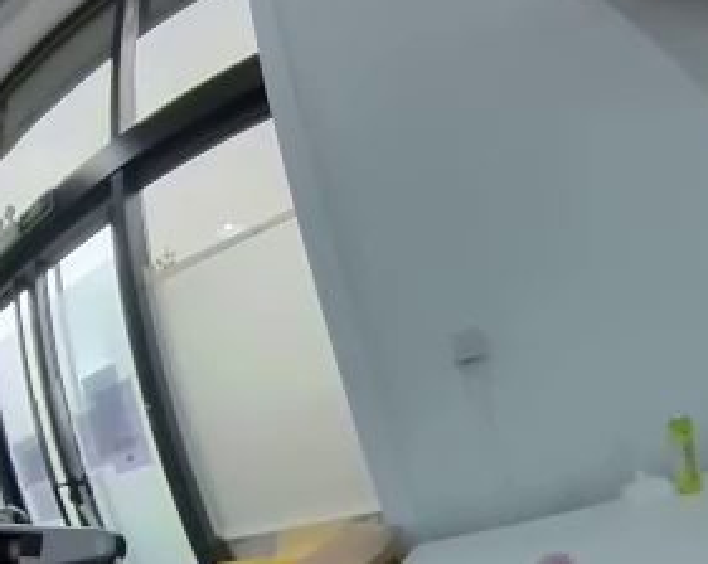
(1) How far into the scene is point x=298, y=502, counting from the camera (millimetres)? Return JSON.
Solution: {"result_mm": 1277}
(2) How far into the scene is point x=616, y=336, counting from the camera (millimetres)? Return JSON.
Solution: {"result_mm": 875}
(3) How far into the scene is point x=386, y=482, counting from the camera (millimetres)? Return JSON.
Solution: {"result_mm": 940}
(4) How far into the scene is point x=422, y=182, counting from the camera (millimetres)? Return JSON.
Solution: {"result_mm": 1104}
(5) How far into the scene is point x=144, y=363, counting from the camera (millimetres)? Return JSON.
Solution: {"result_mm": 1564}
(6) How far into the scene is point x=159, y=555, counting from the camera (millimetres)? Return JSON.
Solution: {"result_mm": 1412}
